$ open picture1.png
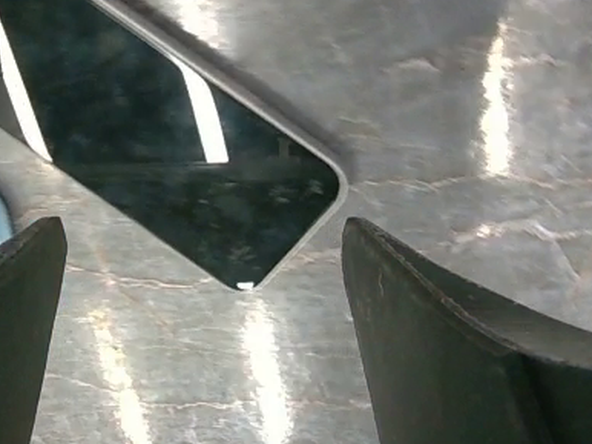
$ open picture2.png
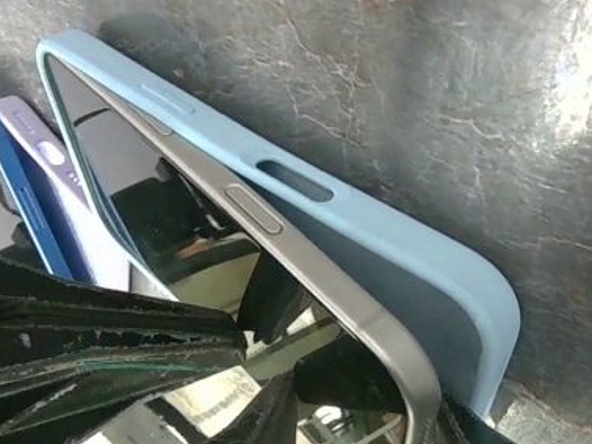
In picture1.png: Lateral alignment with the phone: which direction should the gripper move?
Left.
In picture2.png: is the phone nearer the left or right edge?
Left.
